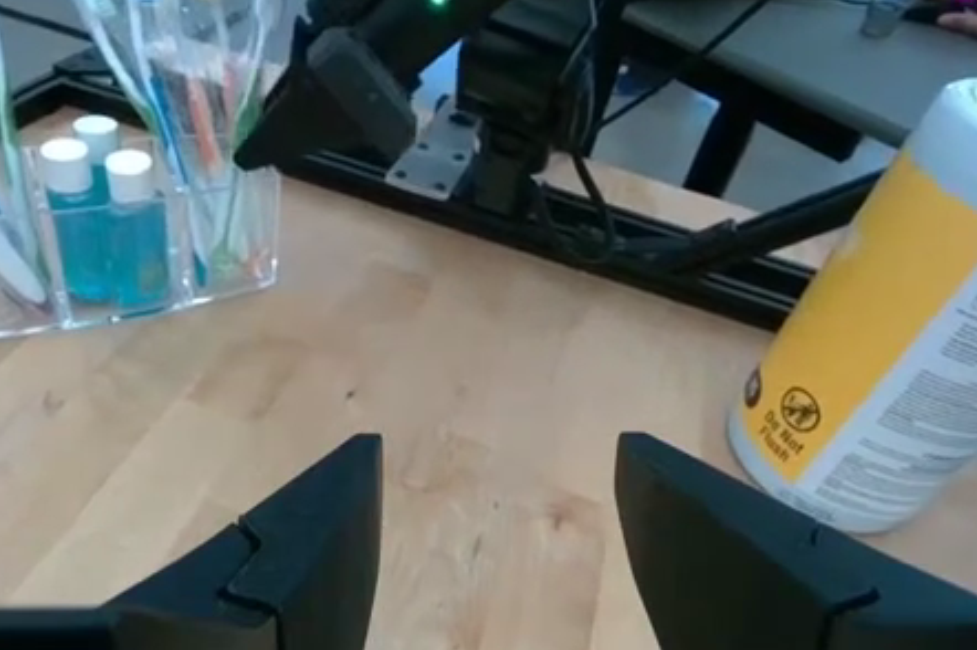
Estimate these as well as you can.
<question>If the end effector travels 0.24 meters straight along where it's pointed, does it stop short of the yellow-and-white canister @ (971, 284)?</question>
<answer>no</answer>
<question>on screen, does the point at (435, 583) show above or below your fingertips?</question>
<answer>below</answer>
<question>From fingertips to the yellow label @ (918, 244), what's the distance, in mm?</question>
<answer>278 millimeters</answer>
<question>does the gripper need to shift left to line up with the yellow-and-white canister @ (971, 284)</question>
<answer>no</answer>
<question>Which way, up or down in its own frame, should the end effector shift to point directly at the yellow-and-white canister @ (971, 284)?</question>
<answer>down</answer>
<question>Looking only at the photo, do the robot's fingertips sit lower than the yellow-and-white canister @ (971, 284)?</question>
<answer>yes</answer>
